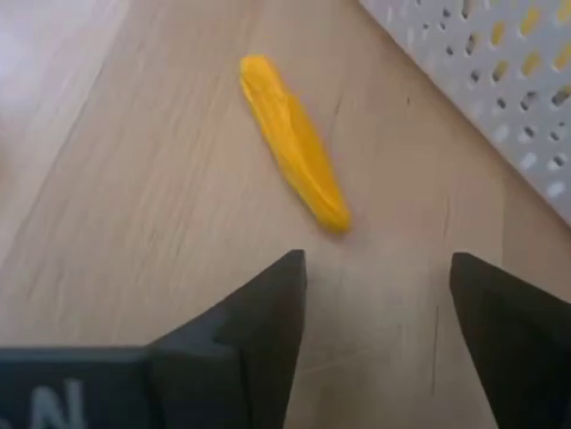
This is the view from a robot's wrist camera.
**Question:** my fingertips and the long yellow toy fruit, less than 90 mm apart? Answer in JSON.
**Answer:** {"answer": true}

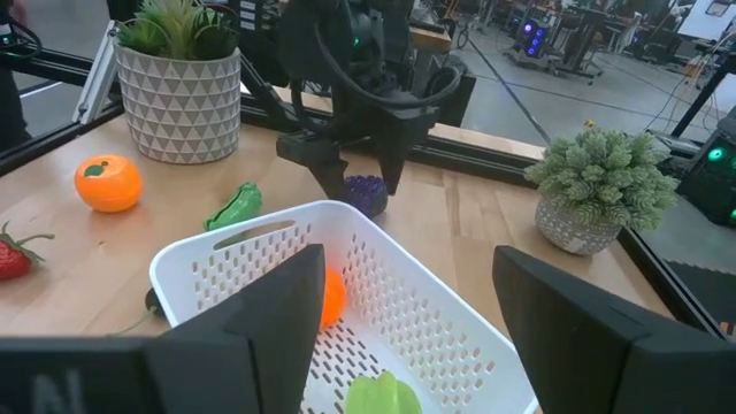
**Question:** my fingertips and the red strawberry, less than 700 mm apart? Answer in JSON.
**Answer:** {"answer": true}

